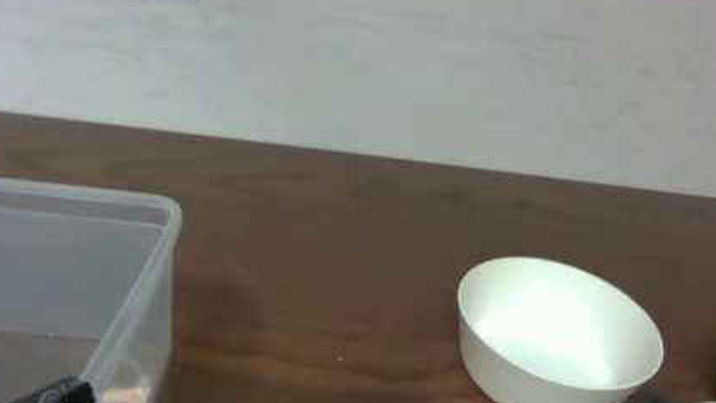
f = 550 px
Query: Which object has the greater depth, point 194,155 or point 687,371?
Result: Measured from the camera, the farther of point 194,155 and point 687,371 is point 194,155.
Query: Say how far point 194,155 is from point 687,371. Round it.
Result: The Euclidean distance from point 194,155 to point 687,371 measures 18 inches.
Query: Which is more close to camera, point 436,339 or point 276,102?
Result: Depth-wise, of point 436,339 and point 276,102, the nearer is point 436,339.
